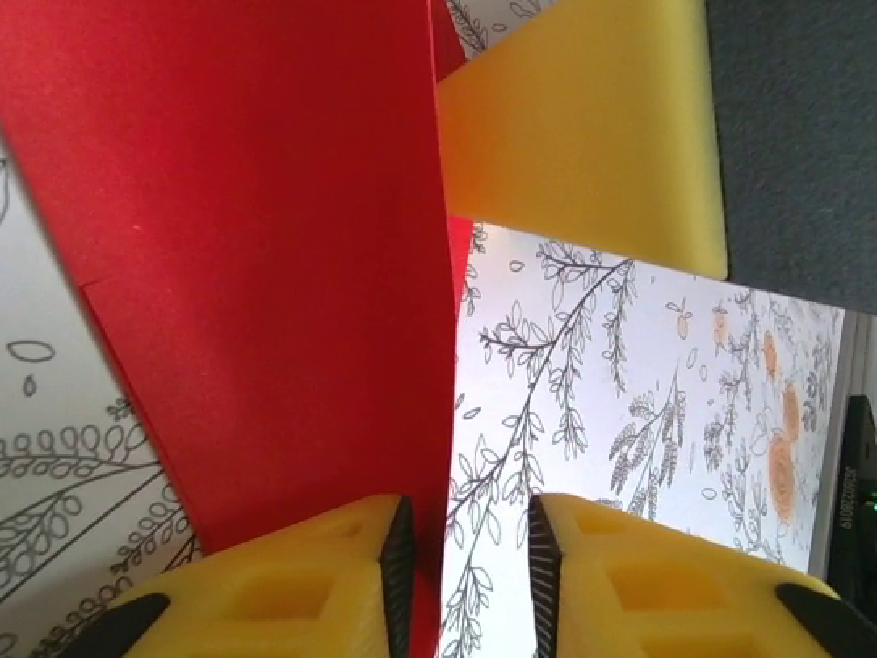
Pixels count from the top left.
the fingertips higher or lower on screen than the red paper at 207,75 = lower
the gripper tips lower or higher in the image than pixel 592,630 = higher
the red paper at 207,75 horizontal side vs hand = left
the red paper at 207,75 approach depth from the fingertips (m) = 0.023
